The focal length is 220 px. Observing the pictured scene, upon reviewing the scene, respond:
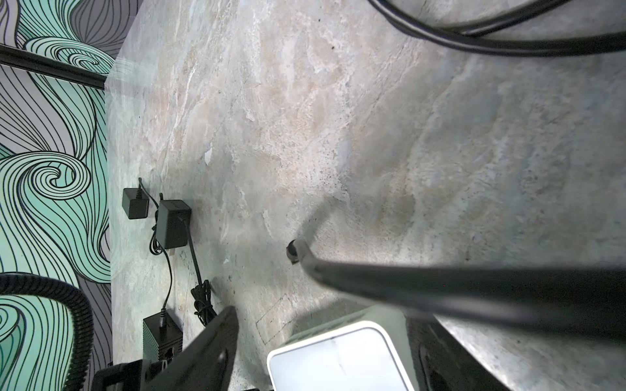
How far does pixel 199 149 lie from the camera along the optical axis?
266 millimetres

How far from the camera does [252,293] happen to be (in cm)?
20.2

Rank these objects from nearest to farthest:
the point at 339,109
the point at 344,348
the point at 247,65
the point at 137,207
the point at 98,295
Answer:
1. the point at 344,348
2. the point at 339,109
3. the point at 247,65
4. the point at 137,207
5. the point at 98,295

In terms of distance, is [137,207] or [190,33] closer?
[190,33]

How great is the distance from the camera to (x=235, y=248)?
0.717 ft

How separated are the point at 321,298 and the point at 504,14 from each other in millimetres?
173

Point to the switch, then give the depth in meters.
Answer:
[338, 358], 0.124 meters

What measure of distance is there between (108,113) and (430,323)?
81.3 cm

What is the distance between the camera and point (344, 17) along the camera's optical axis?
142mm

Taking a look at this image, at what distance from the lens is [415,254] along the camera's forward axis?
0.383 ft

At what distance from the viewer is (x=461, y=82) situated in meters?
0.104

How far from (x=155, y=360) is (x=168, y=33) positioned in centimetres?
41.3

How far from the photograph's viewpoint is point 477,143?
0.100 meters

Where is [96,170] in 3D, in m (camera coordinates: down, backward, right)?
(-0.055, -0.609, -0.626)

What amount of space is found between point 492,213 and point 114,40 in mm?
773

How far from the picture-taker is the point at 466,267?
0.337 feet

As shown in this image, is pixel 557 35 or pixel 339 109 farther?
pixel 339 109

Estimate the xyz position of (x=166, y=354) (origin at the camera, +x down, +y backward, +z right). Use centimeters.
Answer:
(4.7, -6.8, -4.8)

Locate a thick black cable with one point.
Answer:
[440,287]
